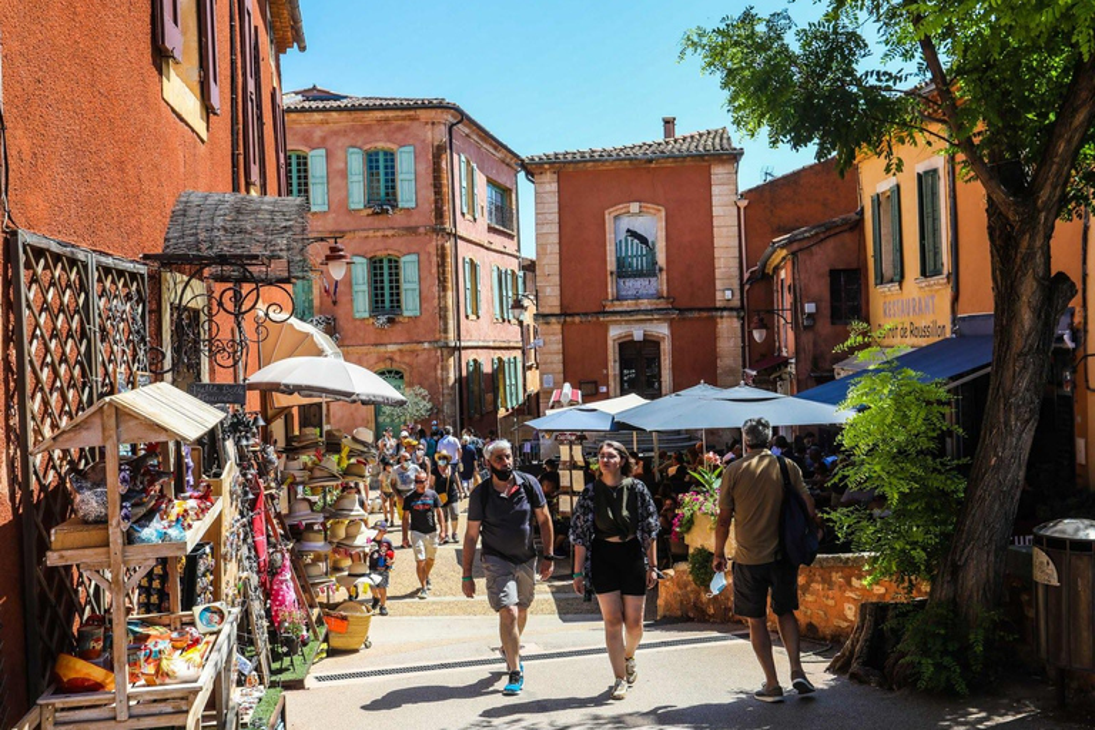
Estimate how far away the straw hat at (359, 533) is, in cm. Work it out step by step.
Edge pixels: (338, 543), (376, 531)
Real size ≈ 36.7 cm
Size in the image = √((376 - 338)² + (543 - 531)²) = 40 px
Focal length ≈ 1160 px
Depth = focal length · real size / size in the image = 1160 · 36.7 / 40 = 1064.3 cm
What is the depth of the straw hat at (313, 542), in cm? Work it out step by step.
Edge pixels: (295, 545), (331, 546)
Real size ≈ 31.5 cm
Size in the image = √((331 - 295)² + (546 - 545)²) = 36 px
Depth = focal length · real size / size in the image = 1160 · 31.5 / 36 = 1015.0 cm
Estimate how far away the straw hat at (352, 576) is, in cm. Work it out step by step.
Edge pixels: (334, 573), (366, 573)
Real size ≈ 30.3 cm
Size in the image = 366 - 334 = 32 px
Depth = focal length · real size / size in the image = 1160 · 30.3 / 32 = 1098.4 cm
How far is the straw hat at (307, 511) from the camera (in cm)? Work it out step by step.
Edge pixels: (286, 516), (323, 516)
Real size ≈ 32.8 cm
Size in the image = 323 - 286 = 37 px
Depth = focal length · real size / size in the image = 1160 · 32.8 / 37 = 1028.3 cm
